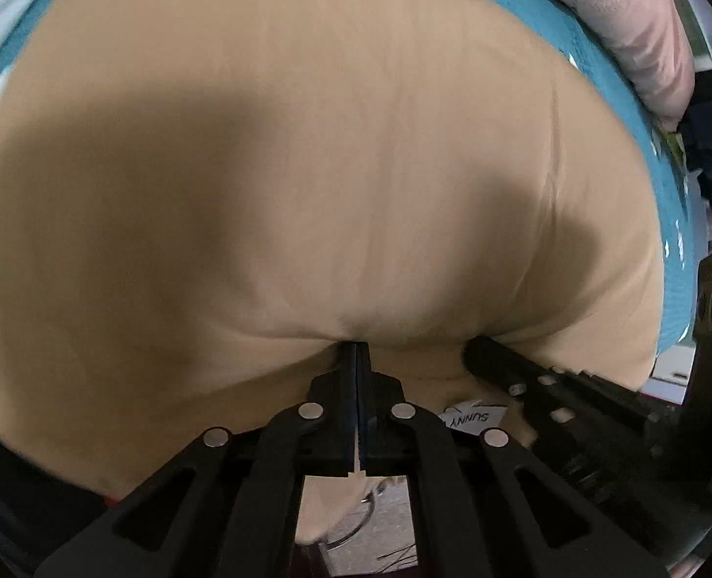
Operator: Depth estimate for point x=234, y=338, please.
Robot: 10.5 cm
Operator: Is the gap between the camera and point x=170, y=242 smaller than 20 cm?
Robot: Yes
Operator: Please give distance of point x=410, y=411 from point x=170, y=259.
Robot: 9.0 cm
